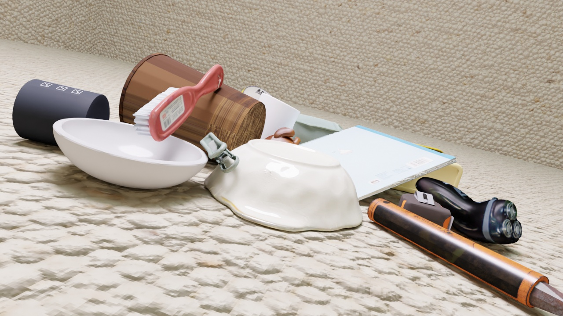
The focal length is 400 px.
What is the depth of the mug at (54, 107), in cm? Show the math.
Opposite edges: (16, 97), (109, 118)
Actual size ~ 11.6 cm
Size in the image = sqrt((109 - 16)**2 + (118 - 97)**2) = 95 px
Distance from the camera = focal length * actual size / size in the image = 400 * 11.6 / 95 = 48.8 cm
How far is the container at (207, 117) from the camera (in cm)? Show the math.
Opposite edges: (125, 82), (263, 128)
Actual size ~ 20.8 cm
Size in the image = sqrt((263 - 125)**2 + (128 - 82)**2) = 145 px
Distance from the camera = focal length * actual size / size in the image = 400 * 20.8 / 145 = 57.4 cm
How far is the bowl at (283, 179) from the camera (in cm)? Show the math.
Opposite edges: (204, 179), (362, 219)
Actual size ~ 19.1 cm
Size in the image = sqrt((362 - 204)**2 + (219 - 179)**2) = 163 px
Distance from the camera = focal length * actual size / size in the image = 400 * 19.1 / 163 = 46.9 cm
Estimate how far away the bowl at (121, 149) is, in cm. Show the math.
Opposite edges: (52, 125), (203, 167)
Actual size ~ 16.2 cm
Size in the image = sqrt((203 - 52)**2 + (167 - 125)**2) = 157 px
Distance from the camera = focal length * actual size / size in the image = 400 * 16.2 / 157 = 41.3 cm
